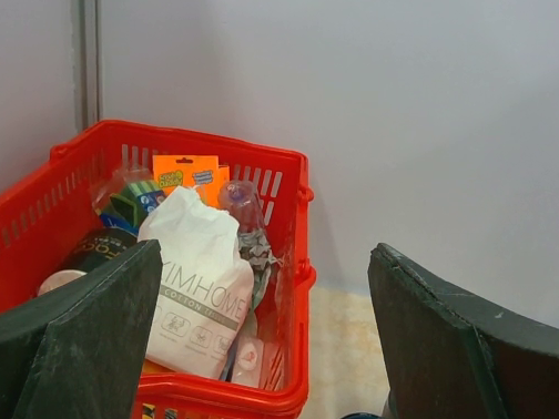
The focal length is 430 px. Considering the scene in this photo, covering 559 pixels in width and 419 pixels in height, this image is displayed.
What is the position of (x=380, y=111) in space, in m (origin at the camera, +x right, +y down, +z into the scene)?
(0.147, -0.143, 0.633)

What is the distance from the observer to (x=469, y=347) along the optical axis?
77 mm

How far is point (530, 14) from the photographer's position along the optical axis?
557 mm

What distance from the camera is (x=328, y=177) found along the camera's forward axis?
691mm

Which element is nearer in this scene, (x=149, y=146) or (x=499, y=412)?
(x=499, y=412)

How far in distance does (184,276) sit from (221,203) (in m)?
0.195

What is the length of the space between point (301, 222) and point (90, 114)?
15.41 inches

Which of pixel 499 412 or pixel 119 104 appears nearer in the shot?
pixel 499 412

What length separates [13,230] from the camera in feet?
1.420

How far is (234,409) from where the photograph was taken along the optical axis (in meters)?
0.266

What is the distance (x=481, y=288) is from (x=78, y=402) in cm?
79.0

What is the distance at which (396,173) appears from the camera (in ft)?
2.223

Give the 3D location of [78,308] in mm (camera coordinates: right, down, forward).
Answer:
(-41, 20, 87)

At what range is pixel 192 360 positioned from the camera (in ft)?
1.275

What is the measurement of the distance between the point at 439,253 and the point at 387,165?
0.186 metres

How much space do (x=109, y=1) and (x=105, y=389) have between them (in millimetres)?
621

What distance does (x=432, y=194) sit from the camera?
0.689 metres

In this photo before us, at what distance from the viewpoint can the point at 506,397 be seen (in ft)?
0.216

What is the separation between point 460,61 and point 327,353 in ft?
1.469

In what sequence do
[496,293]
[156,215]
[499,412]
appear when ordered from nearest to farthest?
[499,412] < [156,215] < [496,293]

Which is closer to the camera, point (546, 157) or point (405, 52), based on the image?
point (405, 52)

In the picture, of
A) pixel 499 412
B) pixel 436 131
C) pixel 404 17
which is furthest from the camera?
pixel 436 131

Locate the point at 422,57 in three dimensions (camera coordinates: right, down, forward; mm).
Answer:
(194, -208, 592)
